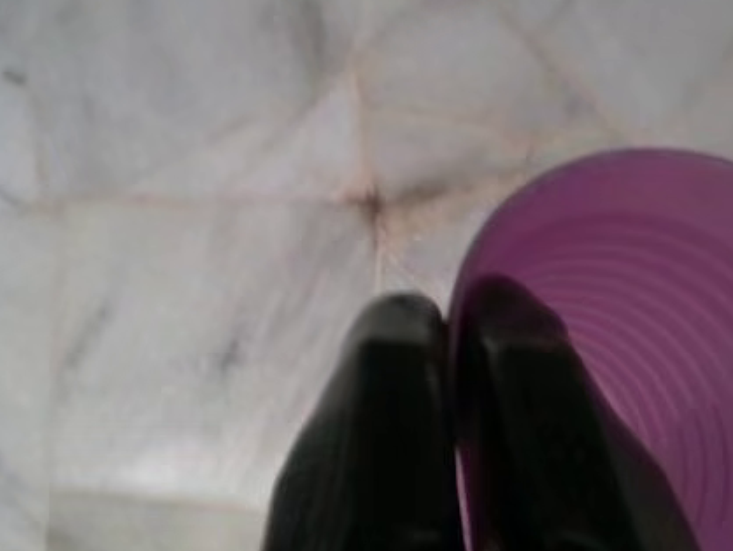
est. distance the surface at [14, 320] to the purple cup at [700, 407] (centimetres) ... 86
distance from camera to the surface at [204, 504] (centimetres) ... 77
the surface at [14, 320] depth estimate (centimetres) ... 85
